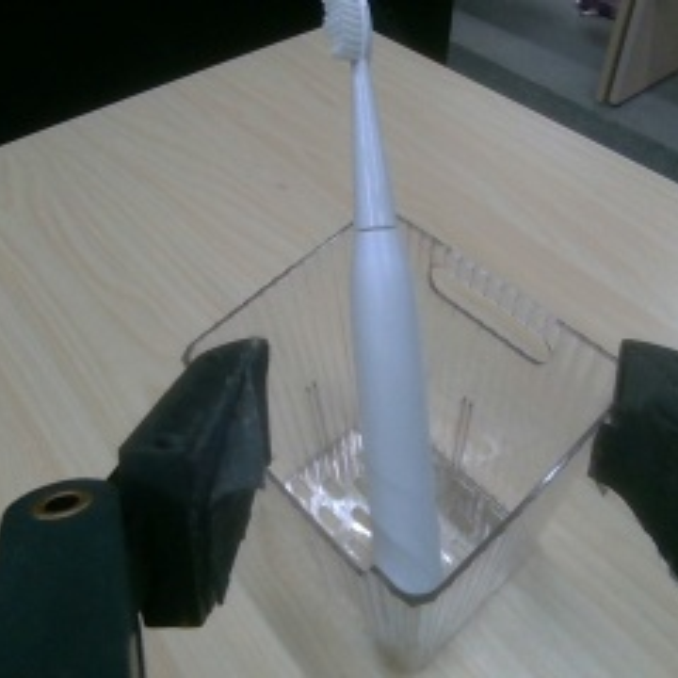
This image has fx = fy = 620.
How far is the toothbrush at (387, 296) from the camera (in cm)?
21.0
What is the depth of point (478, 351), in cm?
22.2
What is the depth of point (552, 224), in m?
0.392
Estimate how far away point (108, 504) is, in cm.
6.3
